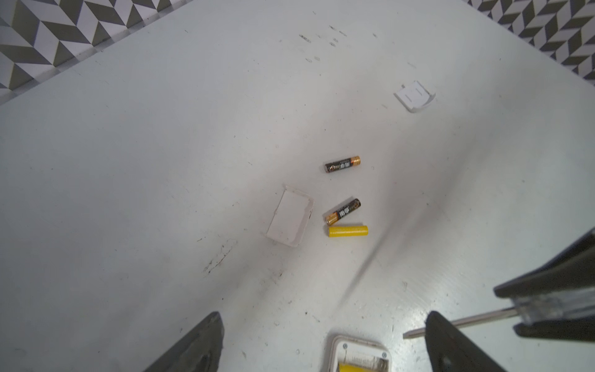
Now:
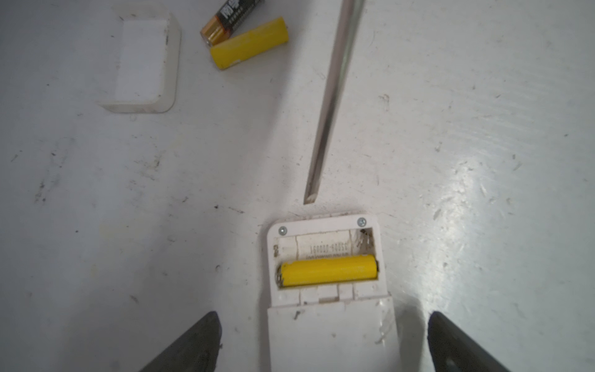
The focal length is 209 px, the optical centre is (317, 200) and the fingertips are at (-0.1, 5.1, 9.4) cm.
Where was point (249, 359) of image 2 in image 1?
out of view
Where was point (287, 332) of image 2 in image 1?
out of view
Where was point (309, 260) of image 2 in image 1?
[352, 366]
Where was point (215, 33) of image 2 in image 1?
[333, 220]
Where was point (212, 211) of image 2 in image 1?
[303, 314]
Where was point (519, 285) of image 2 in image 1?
out of view
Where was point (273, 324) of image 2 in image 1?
out of view
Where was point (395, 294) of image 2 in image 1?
out of view
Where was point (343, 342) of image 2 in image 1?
out of view
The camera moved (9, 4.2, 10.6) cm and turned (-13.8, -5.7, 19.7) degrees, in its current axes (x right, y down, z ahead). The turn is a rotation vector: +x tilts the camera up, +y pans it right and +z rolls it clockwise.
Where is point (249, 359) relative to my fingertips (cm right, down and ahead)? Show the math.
Same point in image 1: out of view, so can't triangulate
Depth by eye ≈ 10.3 cm
Right of the camera ≈ -3.4 cm
Down from the camera ≈ 7.3 cm
Offset = (right, down, depth) - fingertips = (-3.4, 7.3, 10.3) - (-0.1, 5.1, 9.4) = (-3.3, 2.2, 0.9) cm
If I closed now, would that point be between the fingertips? no
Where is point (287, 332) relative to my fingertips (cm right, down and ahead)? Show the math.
Same point in image 1: out of view, so can't triangulate
Depth by eye ≈ 9.2 cm
Right of the camera ≈ -1.4 cm
Down from the camera ≈ 5.4 cm
Offset = (right, down, depth) - fingertips = (-1.4, 5.4, 9.2) - (-0.1, 5.1, 9.4) = (-1.3, 0.3, -0.2) cm
If I closed now, would that point be between the fingertips? yes
